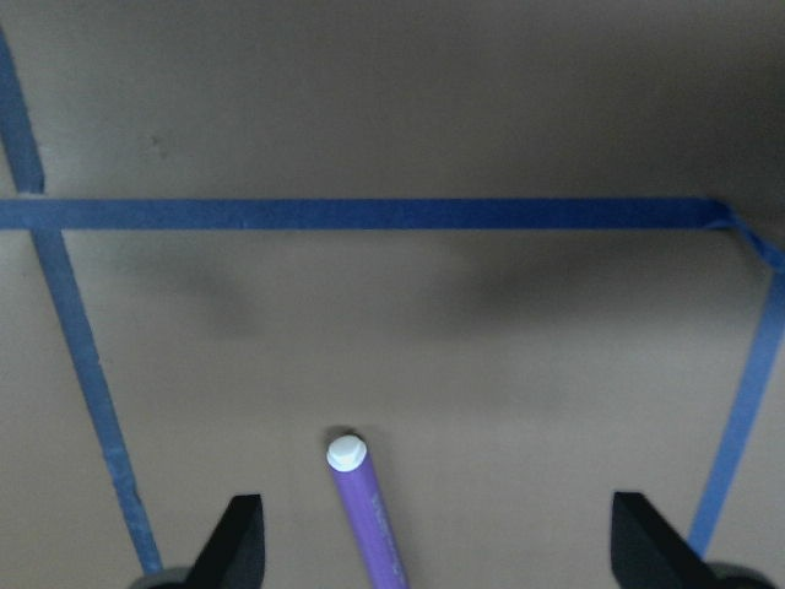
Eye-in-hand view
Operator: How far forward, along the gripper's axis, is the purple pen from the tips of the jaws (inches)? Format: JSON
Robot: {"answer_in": 2.0}
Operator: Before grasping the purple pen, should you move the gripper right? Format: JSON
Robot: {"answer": false}
